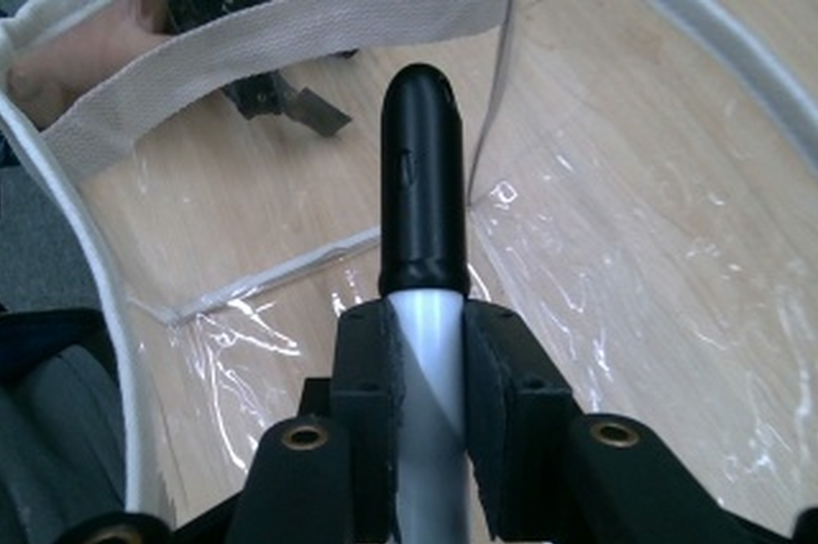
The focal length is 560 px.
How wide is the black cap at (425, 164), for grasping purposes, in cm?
Close to 1.9 centimetres.
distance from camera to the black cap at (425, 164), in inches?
I'd say 4.8 inches.
